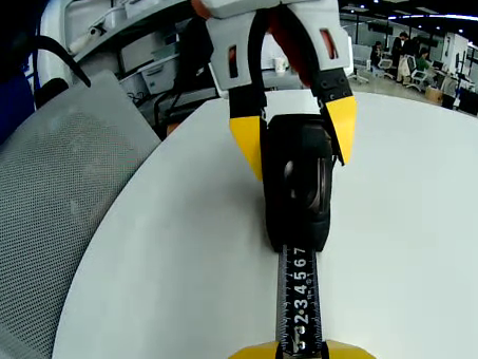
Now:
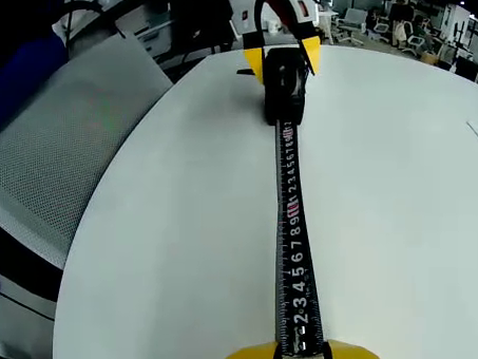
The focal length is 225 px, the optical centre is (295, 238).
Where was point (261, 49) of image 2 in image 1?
[258, 116]
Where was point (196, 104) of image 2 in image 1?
[178, 186]
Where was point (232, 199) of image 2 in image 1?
out of view
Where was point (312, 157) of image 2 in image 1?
[342, 329]
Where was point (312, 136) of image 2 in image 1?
[341, 280]
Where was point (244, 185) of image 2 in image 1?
out of view
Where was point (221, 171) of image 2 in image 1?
[205, 346]
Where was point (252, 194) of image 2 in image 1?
out of view
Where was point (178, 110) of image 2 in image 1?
[156, 193]
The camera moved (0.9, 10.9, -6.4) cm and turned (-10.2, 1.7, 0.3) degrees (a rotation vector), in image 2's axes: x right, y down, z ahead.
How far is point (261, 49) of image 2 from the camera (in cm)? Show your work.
Same point in image 1: (258, 116)
Lens distortion: too large to triangulate
Depth: about 17.8 cm
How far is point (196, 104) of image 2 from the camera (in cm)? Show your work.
Same point in image 1: (178, 186)
Lens distortion: too large to triangulate
Depth: about 27.8 cm
